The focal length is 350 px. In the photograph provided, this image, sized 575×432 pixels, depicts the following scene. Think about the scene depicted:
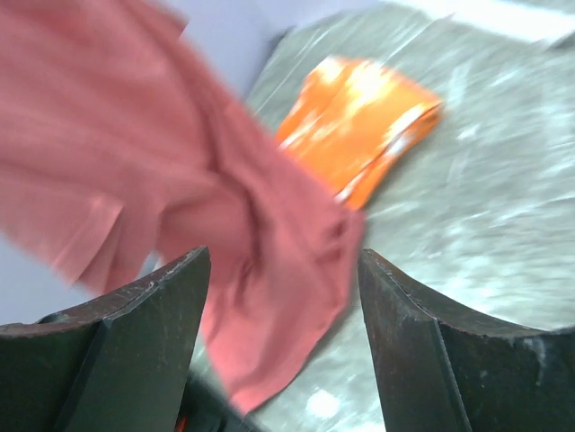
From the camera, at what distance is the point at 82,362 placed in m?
0.063

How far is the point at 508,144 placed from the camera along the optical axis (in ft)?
1.296

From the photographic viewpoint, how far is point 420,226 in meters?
0.412

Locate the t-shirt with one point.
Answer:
(135, 135)

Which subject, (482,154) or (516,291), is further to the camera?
(482,154)

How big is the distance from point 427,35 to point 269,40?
0.454m

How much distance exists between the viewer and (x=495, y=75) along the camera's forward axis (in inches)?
17.55

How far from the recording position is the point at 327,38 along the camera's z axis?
0.725 metres

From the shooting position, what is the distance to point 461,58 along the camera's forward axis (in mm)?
492

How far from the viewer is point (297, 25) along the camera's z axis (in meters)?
0.832

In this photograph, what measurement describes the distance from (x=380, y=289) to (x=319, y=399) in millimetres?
330

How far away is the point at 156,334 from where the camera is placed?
96mm

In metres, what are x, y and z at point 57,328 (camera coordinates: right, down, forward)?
(-0.043, 0.021, 0.064)

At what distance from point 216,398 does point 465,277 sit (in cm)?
34.8

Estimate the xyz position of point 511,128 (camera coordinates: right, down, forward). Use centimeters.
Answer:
(24.9, -9.8, 40.1)

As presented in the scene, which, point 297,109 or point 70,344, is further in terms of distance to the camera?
point 297,109

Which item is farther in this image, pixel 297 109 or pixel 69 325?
pixel 297 109

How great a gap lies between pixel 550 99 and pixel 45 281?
0.793 m
